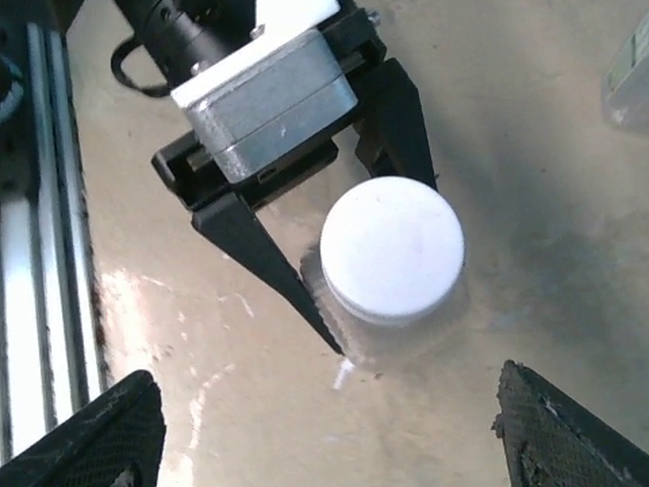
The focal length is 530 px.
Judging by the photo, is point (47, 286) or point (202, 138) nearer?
point (202, 138)

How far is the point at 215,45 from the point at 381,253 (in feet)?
0.391

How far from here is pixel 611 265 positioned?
35.6cm

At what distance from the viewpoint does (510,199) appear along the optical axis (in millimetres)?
375

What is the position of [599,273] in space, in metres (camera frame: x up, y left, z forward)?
(-0.020, -0.184, 0.354)

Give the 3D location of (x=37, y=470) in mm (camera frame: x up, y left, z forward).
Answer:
(-26, 33, 62)

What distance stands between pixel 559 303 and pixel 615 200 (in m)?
0.088

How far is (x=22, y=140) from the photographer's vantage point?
1.321 feet

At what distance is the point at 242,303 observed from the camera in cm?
36.1

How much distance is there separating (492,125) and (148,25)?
268mm

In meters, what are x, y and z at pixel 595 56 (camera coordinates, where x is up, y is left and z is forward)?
(0.148, -0.215, 0.410)

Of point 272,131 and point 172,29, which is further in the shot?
point 172,29

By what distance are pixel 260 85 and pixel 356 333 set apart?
110mm

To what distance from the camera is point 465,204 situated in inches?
14.78

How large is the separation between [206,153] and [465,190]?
233 millimetres

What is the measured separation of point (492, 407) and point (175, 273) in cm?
22.6

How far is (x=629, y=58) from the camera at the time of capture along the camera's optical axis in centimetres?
34.9

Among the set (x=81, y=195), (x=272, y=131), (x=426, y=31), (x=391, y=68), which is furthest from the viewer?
(x=426, y=31)

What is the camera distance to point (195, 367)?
349 mm

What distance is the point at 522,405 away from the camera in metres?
0.085

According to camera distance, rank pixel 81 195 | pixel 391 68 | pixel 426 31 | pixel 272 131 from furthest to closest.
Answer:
pixel 426 31
pixel 81 195
pixel 391 68
pixel 272 131

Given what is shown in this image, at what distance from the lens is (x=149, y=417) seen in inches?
3.53

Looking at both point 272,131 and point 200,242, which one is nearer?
point 272,131
